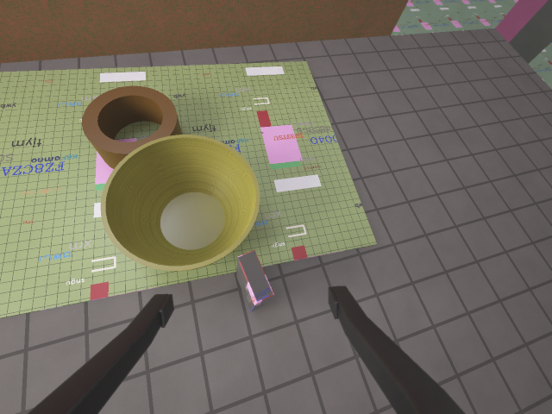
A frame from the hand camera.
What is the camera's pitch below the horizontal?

64 deg

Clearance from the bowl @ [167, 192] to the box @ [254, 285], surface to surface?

0.012 m

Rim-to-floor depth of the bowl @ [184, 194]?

0.067 m

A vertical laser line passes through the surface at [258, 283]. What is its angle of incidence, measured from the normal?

0 deg

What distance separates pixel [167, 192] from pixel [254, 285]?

0.184 m

